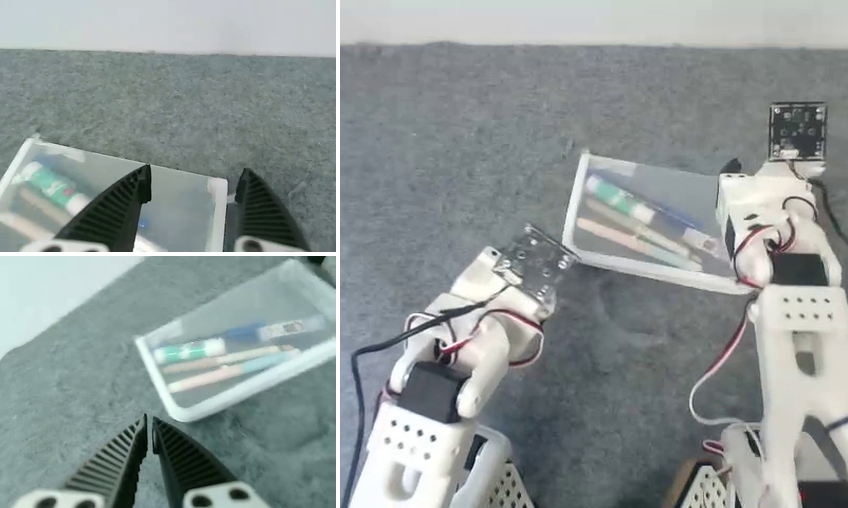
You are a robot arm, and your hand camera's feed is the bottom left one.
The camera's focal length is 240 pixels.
**Question:** From the slim blue pen at pixel (243, 332), how far is the stubby white marker at pixel (188, 353), in centimetres?
**Answer:** Roughly 6.2 centimeters.

**Question:** Hey, which is nearer the camera, pixel (313, 472) or the stubby white marker at pixel (188, 353)?
**Answer:** The nearer one is pixel (313, 472).

**Question:** please estimate depth for the slim blue pen at pixel (243, 332)
Report lengths in centimetres.
**Answer:** Its depth is about 25.2 centimeters.

